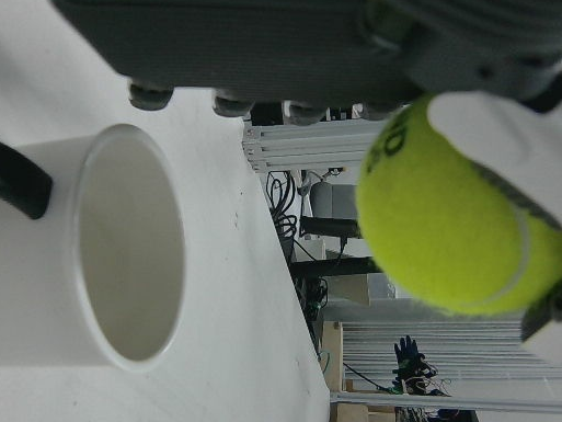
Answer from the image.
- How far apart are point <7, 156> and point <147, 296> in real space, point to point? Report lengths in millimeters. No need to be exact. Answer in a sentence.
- Point <7, 156> and point <147, 296> are 111 millimeters apart.
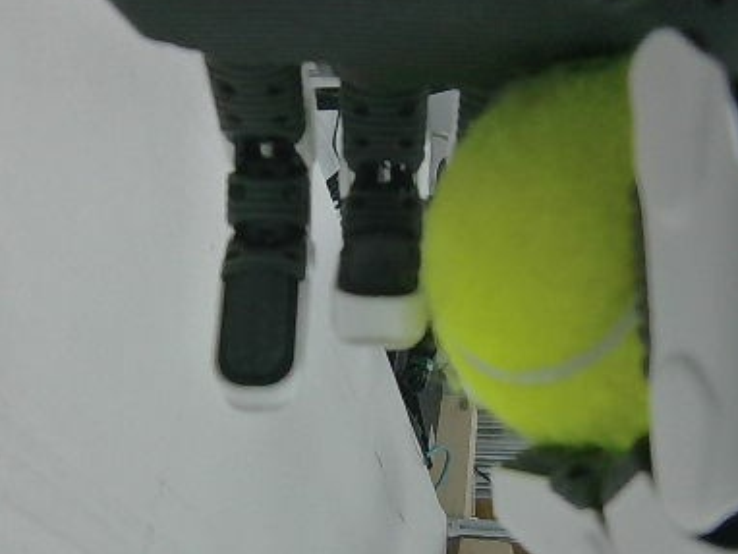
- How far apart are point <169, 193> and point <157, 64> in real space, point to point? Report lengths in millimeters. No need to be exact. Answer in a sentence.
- Point <169, 193> and point <157, 64> are 69 millimeters apart.
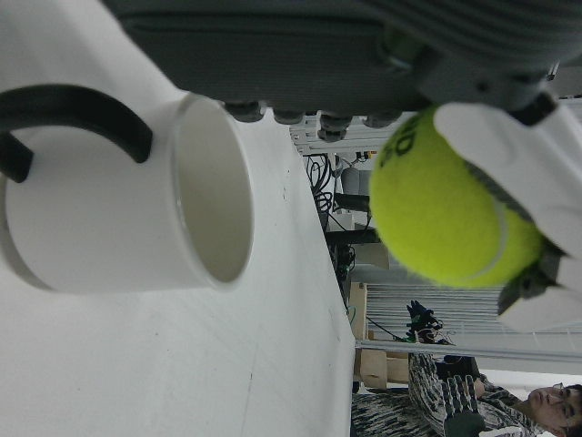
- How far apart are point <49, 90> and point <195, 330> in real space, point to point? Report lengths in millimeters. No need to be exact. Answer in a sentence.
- Point <49, 90> and point <195, 330> are 279 millimeters apart.
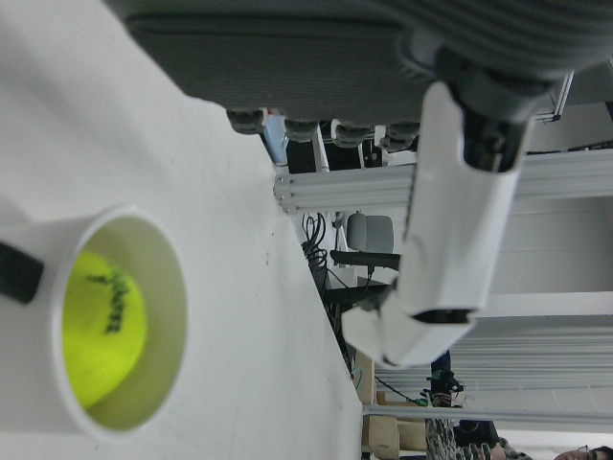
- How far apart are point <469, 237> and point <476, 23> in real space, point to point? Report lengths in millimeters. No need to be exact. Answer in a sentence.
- Point <469, 237> and point <476, 23> are 40 millimeters apart.
